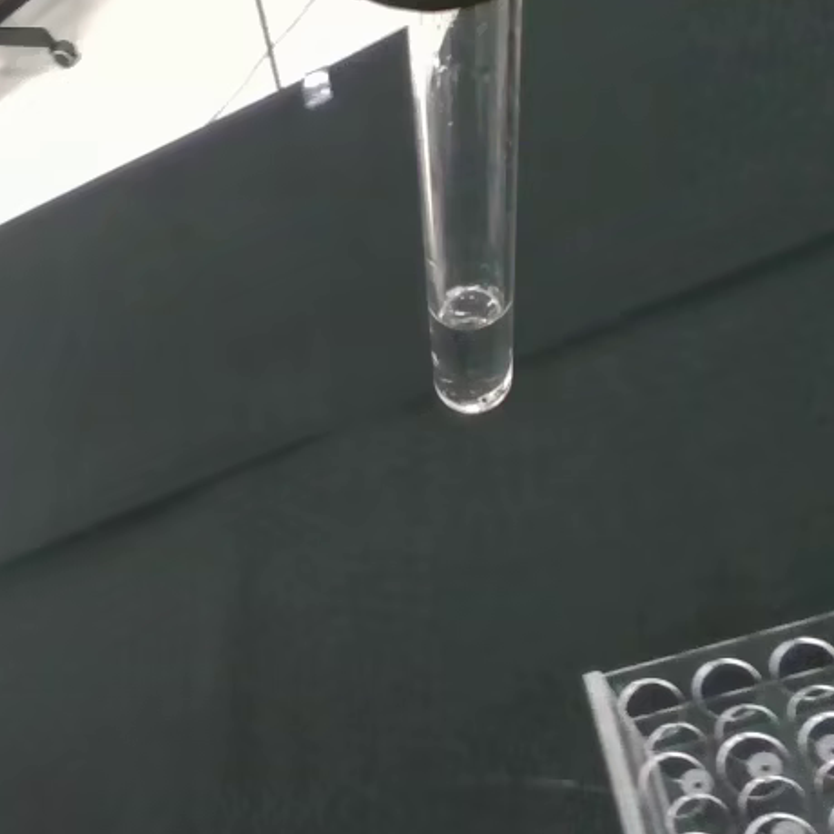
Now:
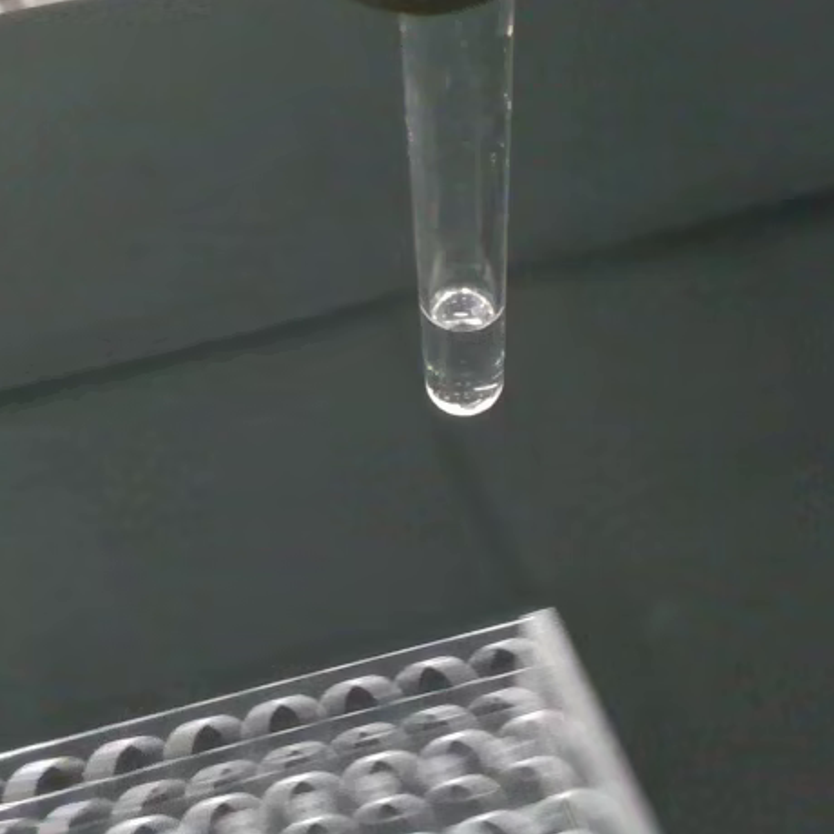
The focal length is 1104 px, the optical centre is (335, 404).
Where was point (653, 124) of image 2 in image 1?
out of view
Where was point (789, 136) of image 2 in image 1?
out of view
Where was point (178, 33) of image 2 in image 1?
out of view
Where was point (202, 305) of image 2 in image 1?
out of view
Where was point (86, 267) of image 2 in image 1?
[702, 171]
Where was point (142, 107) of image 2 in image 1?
[718, 5]
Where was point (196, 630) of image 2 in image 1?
out of view
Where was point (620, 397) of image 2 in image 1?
out of view
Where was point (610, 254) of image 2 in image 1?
out of view
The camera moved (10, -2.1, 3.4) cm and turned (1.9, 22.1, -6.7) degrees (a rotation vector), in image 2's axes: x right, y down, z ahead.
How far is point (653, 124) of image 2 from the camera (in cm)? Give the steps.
Match in image 1: out of view, so can't triangulate
Depth: about 62.4 cm
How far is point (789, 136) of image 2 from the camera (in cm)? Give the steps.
Match in image 1: out of view, so can't triangulate
Depth: about 60.9 cm
